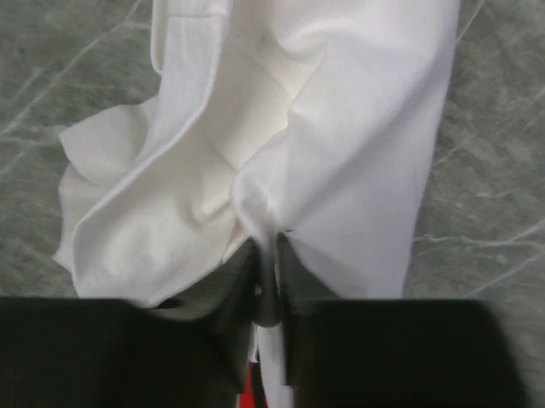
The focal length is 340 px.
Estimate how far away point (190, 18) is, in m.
0.134
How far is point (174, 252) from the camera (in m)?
0.162
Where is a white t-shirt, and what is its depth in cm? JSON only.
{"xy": [358, 127], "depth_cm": 13.7}
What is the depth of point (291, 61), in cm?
15.7
